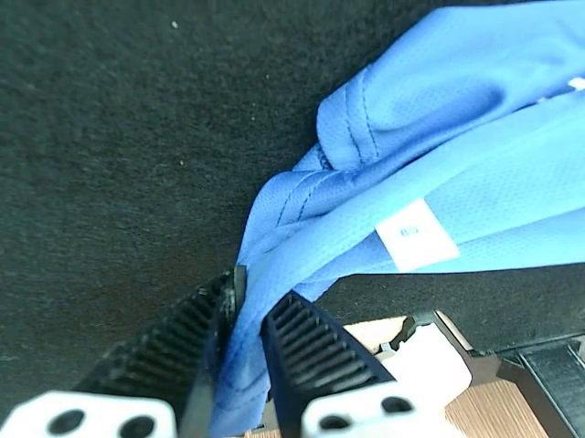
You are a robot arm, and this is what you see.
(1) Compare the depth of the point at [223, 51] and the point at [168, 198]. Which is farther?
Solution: point at [168, 198]
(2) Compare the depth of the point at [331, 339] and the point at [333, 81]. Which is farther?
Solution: point at [333, 81]
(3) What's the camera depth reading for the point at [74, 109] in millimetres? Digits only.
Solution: 130
